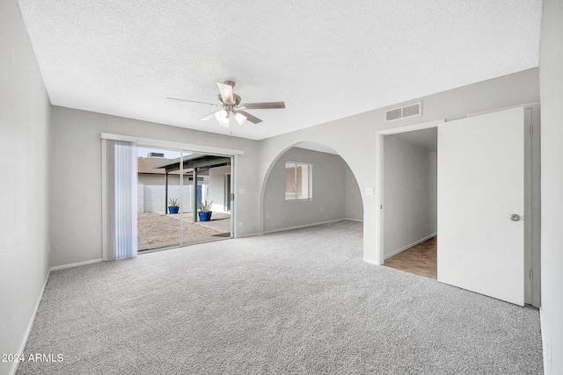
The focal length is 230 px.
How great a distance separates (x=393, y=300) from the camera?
2531mm

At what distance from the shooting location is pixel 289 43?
203 cm

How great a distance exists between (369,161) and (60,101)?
15.7 feet

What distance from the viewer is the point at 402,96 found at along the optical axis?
125 inches

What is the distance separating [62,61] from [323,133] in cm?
376

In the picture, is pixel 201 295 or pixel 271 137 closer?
pixel 201 295

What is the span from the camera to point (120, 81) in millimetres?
2752

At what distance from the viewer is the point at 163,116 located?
4.07 meters

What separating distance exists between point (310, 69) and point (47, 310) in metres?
3.65

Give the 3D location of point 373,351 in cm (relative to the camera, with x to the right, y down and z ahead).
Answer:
(70, 125, 175)

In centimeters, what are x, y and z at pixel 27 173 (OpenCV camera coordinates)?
(-220, -12, 200)

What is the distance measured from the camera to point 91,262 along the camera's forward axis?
12.4 ft

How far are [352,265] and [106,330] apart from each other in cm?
312

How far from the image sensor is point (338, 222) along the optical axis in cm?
790

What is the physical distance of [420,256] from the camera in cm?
414

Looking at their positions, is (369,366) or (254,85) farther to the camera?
(254,85)

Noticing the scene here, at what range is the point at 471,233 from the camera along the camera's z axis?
2.72 meters

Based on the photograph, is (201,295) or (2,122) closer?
(2,122)

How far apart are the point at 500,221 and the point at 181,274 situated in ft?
13.1

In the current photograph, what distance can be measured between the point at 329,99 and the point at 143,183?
32.7ft

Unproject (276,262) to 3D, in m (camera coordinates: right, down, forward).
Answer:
(-0.08, 1.24, 3.83)

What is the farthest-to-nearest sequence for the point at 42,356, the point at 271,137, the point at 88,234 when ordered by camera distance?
1. the point at 271,137
2. the point at 88,234
3. the point at 42,356

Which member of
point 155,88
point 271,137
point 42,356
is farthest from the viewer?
point 271,137
